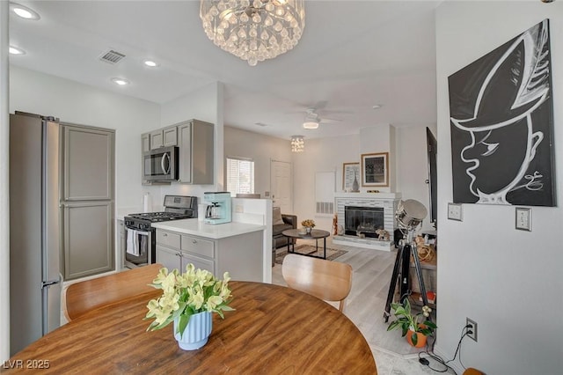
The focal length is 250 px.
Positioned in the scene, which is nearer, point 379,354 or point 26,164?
point 26,164

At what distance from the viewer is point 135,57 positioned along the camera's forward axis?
2684 mm

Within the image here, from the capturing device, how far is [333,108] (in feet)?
14.8

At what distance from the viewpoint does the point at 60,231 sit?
312 cm

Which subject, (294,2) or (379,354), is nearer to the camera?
(294,2)

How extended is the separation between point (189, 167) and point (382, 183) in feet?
14.3

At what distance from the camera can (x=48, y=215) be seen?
1648 millimetres

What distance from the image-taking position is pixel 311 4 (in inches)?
73.9

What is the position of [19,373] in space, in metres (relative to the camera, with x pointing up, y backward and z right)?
(-0.54, -0.72, -0.77)

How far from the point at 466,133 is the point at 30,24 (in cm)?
359

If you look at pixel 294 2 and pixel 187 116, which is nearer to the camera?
pixel 294 2

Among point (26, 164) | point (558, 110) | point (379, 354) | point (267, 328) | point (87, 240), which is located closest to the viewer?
point (267, 328)

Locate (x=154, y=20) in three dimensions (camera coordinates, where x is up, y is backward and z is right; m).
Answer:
(1.40, -2.08, -1.07)

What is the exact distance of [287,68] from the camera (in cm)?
291

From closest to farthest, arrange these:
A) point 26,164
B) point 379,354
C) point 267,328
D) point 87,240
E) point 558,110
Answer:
1. point 267,328
2. point 558,110
3. point 26,164
4. point 379,354
5. point 87,240

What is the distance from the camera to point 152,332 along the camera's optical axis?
0.95m

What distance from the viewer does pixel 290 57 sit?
2664 mm

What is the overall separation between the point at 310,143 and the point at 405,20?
5324mm

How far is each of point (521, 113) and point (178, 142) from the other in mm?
3323

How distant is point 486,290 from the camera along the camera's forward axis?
155 centimetres

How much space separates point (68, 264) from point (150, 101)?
2.60 metres

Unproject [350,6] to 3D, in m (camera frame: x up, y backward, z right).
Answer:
(1.39, -1.90, 0.53)

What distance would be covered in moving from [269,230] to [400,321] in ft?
4.91
